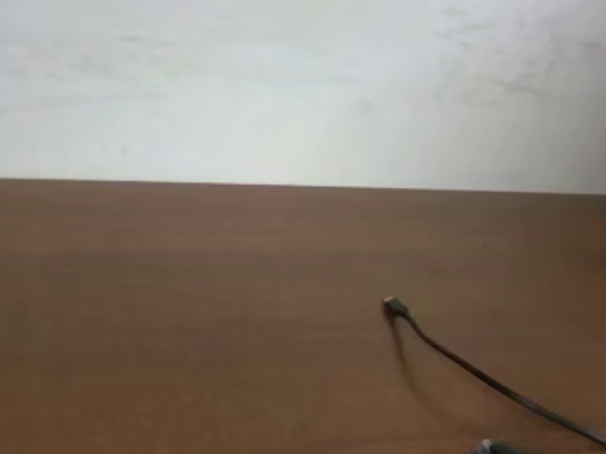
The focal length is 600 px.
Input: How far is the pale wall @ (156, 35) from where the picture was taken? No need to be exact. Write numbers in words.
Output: twenty-two inches
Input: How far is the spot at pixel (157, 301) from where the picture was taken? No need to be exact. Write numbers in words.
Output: seventeen inches
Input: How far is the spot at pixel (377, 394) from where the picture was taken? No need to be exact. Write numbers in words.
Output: sixteen inches
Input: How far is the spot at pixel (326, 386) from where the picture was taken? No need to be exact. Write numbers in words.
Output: fifteen inches
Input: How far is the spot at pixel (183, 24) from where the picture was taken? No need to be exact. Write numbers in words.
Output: twenty-two inches
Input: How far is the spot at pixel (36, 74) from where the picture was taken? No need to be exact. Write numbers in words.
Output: twenty-one inches
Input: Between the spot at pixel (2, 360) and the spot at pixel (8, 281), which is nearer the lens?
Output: the spot at pixel (2, 360)
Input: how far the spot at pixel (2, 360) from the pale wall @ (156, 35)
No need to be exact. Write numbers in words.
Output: fourteen inches
